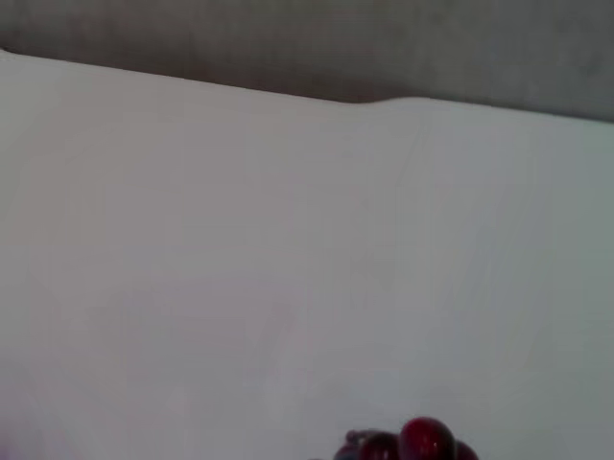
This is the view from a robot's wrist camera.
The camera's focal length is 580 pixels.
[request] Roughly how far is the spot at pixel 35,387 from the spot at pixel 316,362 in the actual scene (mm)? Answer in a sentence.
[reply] The actual distance between the spot at pixel 35,387 and the spot at pixel 316,362 is close to 138 mm.
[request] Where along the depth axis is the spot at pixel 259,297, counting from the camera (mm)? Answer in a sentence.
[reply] Relative to the camera, the spot at pixel 259,297 sits at a depth of 332 mm.
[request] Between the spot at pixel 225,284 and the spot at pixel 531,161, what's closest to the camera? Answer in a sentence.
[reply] For the spot at pixel 225,284 versus the spot at pixel 531,161, closer to the camera is the spot at pixel 225,284.
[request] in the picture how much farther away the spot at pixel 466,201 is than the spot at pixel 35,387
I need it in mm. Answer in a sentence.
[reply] The range offset of the spot at pixel 466,201 beyond the spot at pixel 35,387 is 115 mm.
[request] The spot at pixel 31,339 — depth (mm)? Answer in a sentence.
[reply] The z-distance from the camera to the spot at pixel 31,339 is 307 mm.
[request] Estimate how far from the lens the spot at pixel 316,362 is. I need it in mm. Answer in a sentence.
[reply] From the viewpoint of this photo, the spot at pixel 316,362 is 301 mm away.
